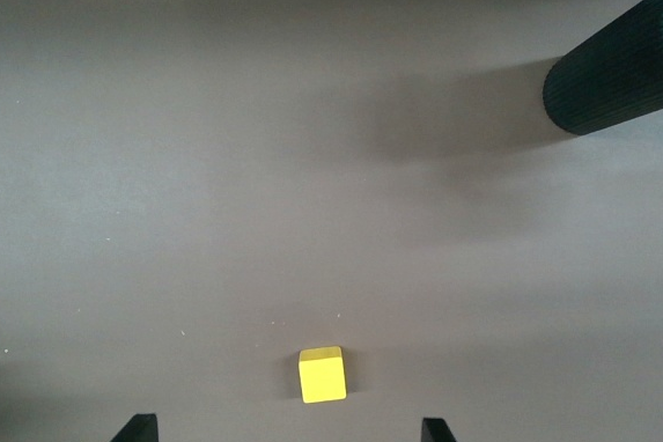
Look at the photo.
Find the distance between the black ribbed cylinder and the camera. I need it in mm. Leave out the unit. 377
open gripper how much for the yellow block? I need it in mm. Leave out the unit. 48
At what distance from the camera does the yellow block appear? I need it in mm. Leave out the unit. 502
